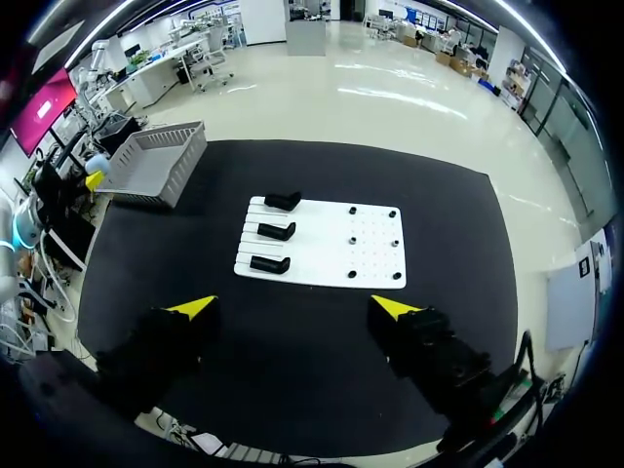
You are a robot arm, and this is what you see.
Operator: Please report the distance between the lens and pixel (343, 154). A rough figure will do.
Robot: 46 centimeters
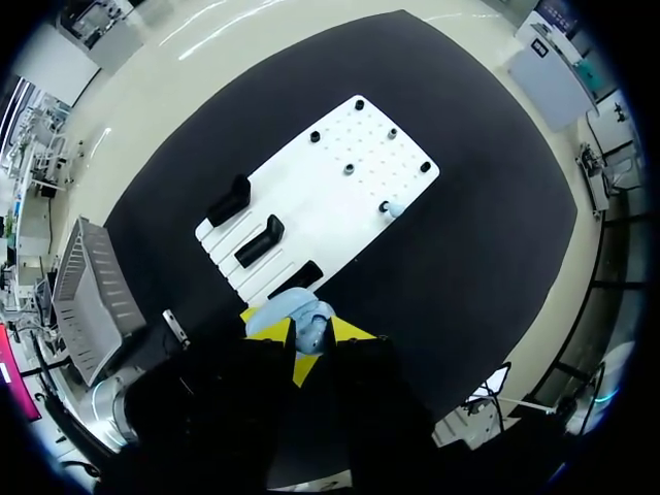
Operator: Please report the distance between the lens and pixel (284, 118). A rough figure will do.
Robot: 27 centimeters
